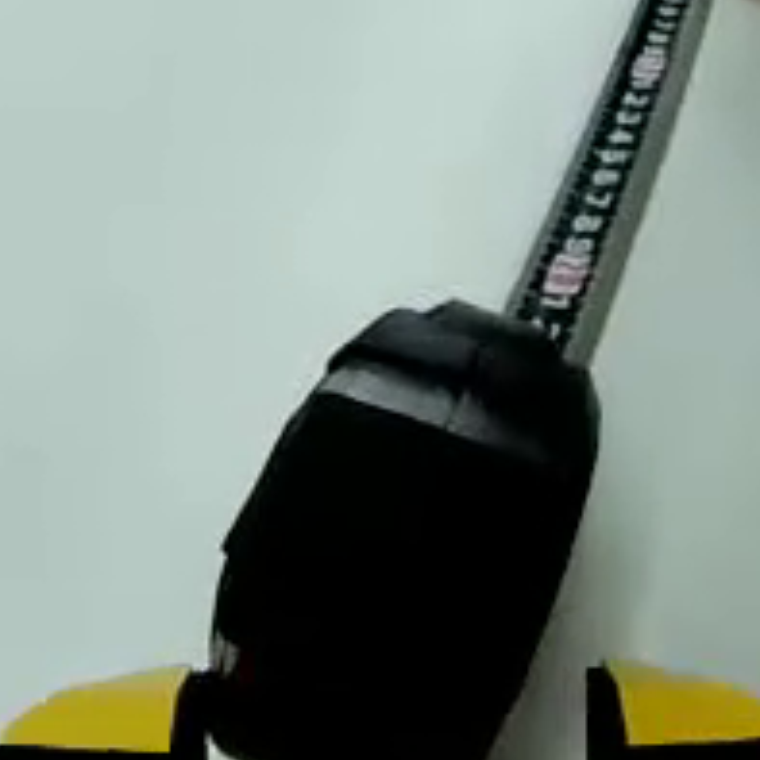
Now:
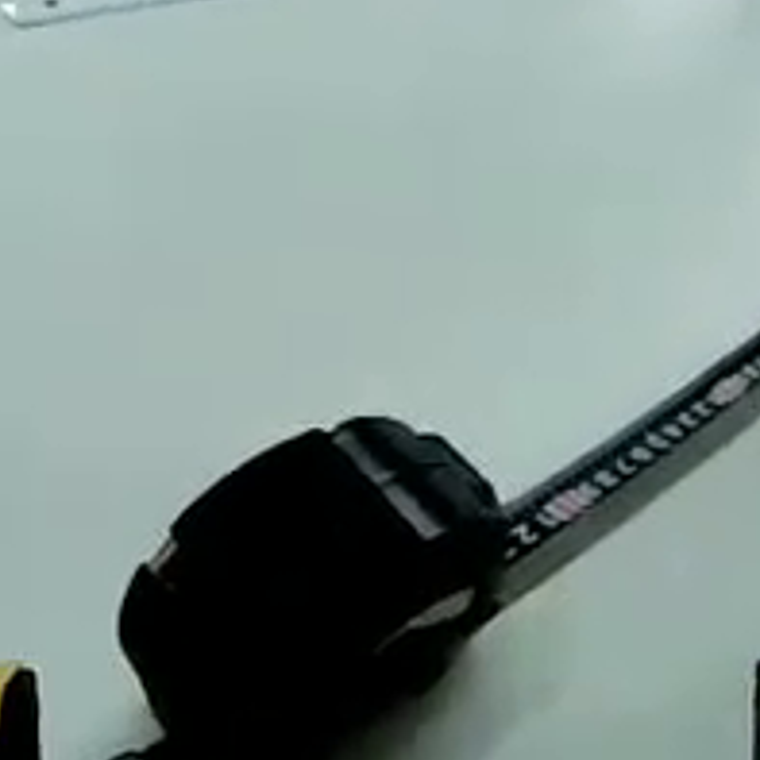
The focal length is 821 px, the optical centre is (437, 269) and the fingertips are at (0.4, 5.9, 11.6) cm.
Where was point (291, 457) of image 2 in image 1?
[319, 444]
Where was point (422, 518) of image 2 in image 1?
[513, 434]
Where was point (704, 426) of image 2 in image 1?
[647, 116]
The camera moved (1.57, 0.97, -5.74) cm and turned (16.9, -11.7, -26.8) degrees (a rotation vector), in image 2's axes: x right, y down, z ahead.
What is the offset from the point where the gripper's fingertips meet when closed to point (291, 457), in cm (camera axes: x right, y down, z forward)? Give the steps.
Same point in image 1: (319, 444)
Lens distortion: small
Corrected for the turn = (319, 444) rotated by (-16.9, 11.7, 26.8) degrees = (348, 665)
Parallax in y = 665 - 457 = 208 px
Pixels from centre = 665 - 269 = 396 px
Depth = (focal length · move down - pixels from centre · move ahead) / parallax = (821 · 0.97 - 396 · (-5.74)) / 208 = (796.37 - (-2273.04)) / 208 = 3069.41 / 208 = 14.8 cm
Right of the camera = (x - centre x) · depth / focal length = (291 - 437) · 14.8 / 821 = -2.6 cm
Down from the camera = (y - centre y) · depth / focal length = (457 - 269) · 14.8 / 821 = 3.4 cm
Offset = (right, down, depth) - fingertips = (-2.6, 3.4, 14.8) - (0.4, 5.9, 11.6) = (-3.0, -2.5, 3.2) cm
Between the fingers? no
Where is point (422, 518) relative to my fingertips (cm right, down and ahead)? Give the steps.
Same point in image 1: (513, 434)
Lens distortion: small
Corrected for the turn = (513, 434) rotated by (-16.9, 11.7, 26.8) degrees = (543, 775)
Parallax in y = 775 - 518 = 257 px
Pixels from centre = 775 - 269 = 506 px
Depth = (focal length · move down - pixels from centre · move ahead) / parallax = (821 · 0.97 - 506 · (-5.74)) / 257 = (796.37 - (-2904.44)) / 257 = 3700.81 / 257 = 14.4 cm
Right of the camera = (x - centre x) · depth / focal length = (422 - 437) · 14.4 / 821 = -0.3 cm
Down from the camera = (y - centre y) · depth / focal length = (518 - 269) · 14.4 / 821 = 4.4 cm
Offset = (right, down, depth) - fingertips = (-0.3, 4.4, 14.4) - (0.4, 5.9, 11.6) = (-0.7, -1.5, 2.8) cm
Between the fingers? no
